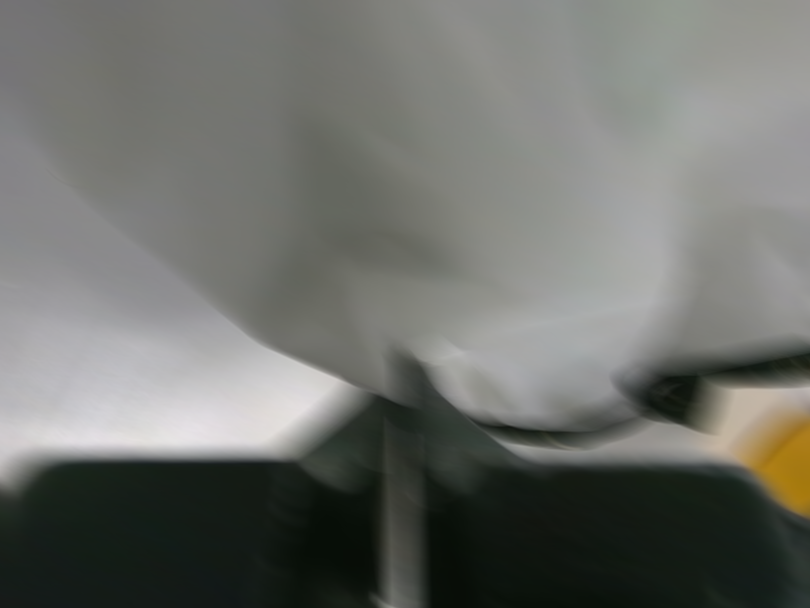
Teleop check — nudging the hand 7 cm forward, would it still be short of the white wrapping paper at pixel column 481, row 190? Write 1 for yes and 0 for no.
0

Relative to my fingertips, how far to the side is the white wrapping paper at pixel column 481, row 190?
2.7 cm to the right.

